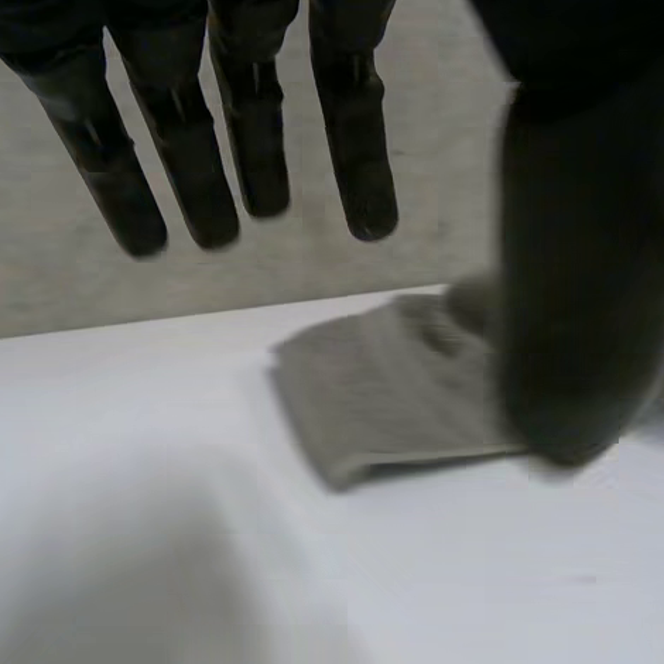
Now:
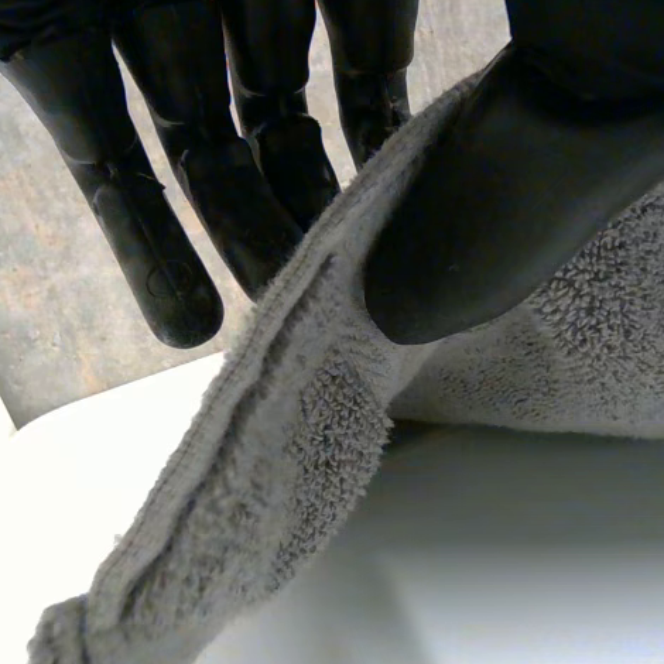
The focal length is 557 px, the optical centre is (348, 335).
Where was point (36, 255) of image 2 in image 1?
out of view
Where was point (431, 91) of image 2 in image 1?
hidden
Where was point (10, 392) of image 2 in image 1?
out of view
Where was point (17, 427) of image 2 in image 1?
out of view
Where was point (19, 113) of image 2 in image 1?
out of view
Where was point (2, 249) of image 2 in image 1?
out of view
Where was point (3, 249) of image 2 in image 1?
out of view
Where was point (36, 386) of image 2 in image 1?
out of view
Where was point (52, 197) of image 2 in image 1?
out of view
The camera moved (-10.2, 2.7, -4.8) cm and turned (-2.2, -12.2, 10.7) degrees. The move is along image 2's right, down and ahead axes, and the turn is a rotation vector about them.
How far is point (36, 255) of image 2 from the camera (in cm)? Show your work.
Same point in image 1: out of view, so can't triangulate
Depth ~ 57.2 cm
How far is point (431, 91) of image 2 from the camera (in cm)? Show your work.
Same point in image 1: hidden, so can't triangulate
Depth ~ 64.2 cm
